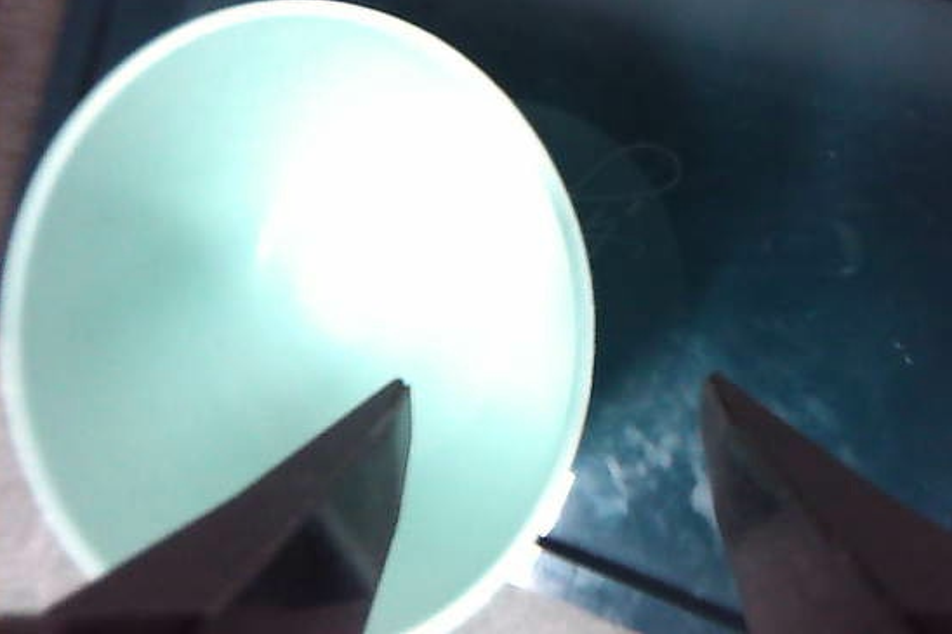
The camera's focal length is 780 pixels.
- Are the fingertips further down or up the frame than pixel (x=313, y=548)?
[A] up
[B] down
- A
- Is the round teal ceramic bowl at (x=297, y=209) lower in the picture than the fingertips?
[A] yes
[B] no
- B
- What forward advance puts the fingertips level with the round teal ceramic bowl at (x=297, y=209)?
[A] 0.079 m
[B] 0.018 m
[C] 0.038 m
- A
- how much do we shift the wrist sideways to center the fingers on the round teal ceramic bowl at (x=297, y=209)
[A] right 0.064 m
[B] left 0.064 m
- B
